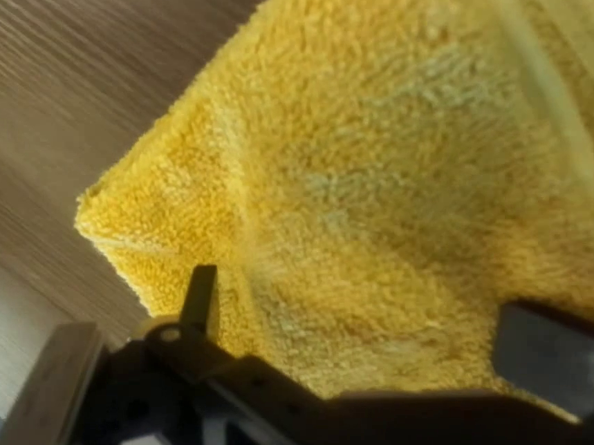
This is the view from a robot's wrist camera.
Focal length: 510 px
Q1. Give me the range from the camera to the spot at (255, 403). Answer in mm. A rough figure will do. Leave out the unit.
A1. 85

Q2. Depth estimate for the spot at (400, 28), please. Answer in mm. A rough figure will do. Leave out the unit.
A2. 114

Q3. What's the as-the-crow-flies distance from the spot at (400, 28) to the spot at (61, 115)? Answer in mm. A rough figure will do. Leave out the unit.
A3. 138

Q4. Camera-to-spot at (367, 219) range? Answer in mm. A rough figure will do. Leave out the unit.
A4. 137

